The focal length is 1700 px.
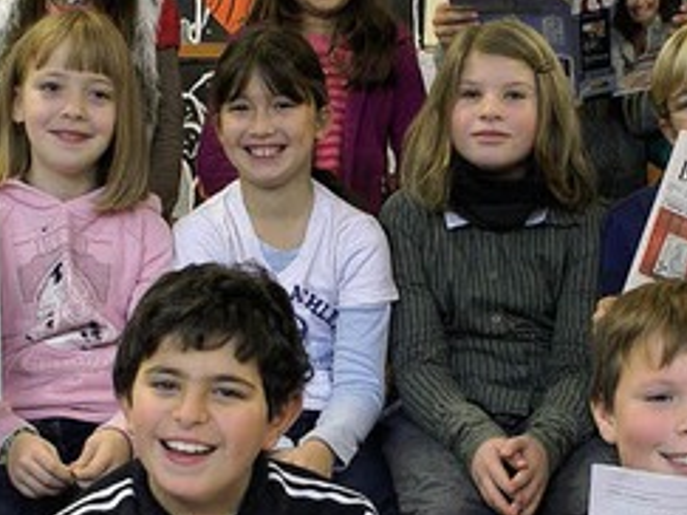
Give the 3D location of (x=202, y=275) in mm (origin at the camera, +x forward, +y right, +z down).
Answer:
(1907, -159, 21)

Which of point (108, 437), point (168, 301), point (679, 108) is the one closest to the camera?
point (168, 301)

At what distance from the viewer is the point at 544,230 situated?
2644mm

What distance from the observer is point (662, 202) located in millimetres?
2269

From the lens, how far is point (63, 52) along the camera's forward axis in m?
2.61

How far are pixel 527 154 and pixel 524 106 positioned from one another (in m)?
0.08

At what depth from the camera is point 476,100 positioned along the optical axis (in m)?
2.65

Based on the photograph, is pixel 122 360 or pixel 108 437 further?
pixel 108 437

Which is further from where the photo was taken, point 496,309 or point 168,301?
point 496,309

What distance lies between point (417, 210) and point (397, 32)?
0.59 m

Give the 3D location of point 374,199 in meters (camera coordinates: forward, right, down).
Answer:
(3.13, 0.06, -0.11)

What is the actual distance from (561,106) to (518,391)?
0.46 metres

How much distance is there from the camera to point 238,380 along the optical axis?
1.84 meters

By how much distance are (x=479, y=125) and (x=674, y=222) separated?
0.45 meters

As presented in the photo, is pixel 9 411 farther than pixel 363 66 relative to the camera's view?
No

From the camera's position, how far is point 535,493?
92.5 inches

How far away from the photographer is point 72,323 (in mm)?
2518

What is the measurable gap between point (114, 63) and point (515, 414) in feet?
2.69

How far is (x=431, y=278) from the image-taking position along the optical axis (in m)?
2.63

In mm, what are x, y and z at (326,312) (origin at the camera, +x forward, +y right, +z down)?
(2595, -26, 85)

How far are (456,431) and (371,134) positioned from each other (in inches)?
33.3

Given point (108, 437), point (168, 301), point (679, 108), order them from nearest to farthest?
point (168, 301) < point (108, 437) < point (679, 108)

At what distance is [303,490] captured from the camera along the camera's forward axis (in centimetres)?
184
